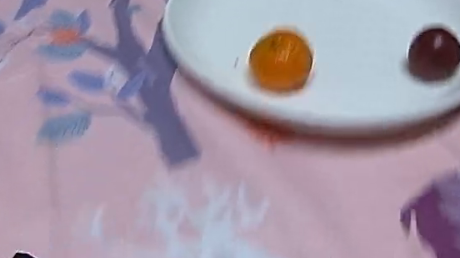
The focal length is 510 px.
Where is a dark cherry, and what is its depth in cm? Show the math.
Pixel: (436, 52)
Opposite edges: (435, 27), (435, 81)
Apparent span = 81 - 27 = 54 px
Actual span: about 3.9 cm
Depth = focal length * actual span / apparent span = 510 * 3.9 / 54 = 36.8 cm
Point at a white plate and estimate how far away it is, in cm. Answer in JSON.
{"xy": [357, 7], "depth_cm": 44.7}
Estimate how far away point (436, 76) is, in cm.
35.5
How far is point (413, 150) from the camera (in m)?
0.32
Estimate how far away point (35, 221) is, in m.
0.27
